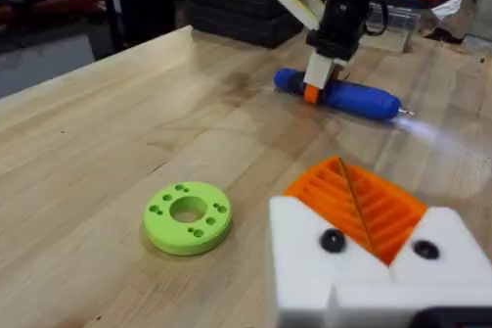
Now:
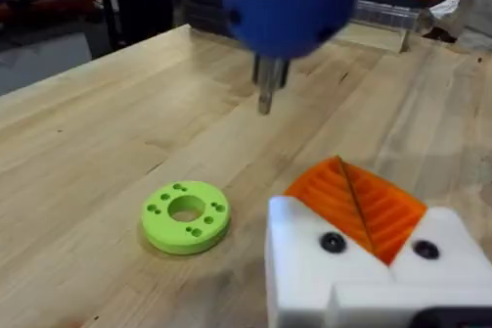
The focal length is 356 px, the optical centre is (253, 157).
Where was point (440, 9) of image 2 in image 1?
[442, 10]
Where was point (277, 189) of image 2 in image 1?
[277, 189]
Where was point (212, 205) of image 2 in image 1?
[214, 205]
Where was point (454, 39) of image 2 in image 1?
[458, 41]
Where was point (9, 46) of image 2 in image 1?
[12, 47]
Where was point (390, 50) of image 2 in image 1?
[392, 51]
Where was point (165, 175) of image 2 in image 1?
[168, 176]
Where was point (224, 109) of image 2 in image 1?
[226, 110]
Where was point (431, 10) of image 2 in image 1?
[433, 11]
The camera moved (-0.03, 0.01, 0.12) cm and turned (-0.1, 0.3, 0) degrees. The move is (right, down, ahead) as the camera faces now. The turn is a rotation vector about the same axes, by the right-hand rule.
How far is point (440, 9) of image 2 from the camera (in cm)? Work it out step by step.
Match in image 1: (442, 10)
Lens distortion: small
Without the rotation = (442, 10) rotated by (0.1, -0.3, 0) degrees = (440, 10)
Disparity in y = 10 − 9 = 1 px, too small to triangulate
Depth ≈ 80.0 cm
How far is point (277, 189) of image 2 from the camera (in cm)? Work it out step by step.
Match in image 1: (277, 189)
Lens distortion: small
Without the rotation = (277, 189) rotated by (0.1, -0.3, 0) degrees = (275, 188)
Disparity in x = 275 − 277 = -2 px, too small to triangulate
Depth ≈ 42.3 cm
